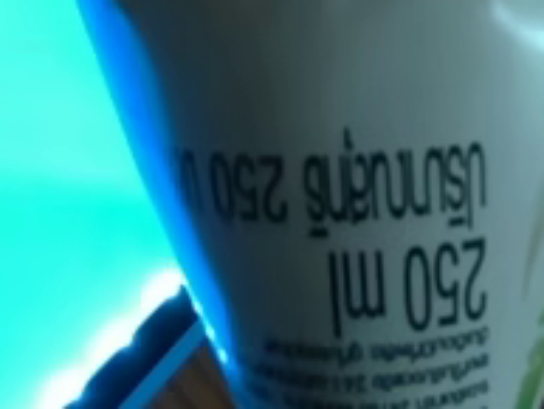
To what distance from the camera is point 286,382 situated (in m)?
0.07

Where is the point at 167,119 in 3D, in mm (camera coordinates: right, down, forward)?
(-7, -6, 63)

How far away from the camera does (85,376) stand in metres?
0.12

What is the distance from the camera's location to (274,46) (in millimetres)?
57

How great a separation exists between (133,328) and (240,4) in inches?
2.94

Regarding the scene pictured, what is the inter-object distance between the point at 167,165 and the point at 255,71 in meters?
0.01

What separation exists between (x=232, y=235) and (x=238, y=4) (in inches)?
0.62

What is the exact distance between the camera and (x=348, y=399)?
2.50 inches

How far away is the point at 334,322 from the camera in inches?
2.45

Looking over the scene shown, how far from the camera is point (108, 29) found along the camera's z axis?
0.07 metres

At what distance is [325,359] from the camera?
0.06 metres

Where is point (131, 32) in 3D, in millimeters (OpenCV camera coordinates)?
(-9, -12, 63)

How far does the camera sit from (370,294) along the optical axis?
2.41 inches

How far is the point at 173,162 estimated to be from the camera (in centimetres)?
6.5

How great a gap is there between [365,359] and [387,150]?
0.01 m

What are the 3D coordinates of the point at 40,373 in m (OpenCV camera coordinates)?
(-0.027, 0.020, 0.117)
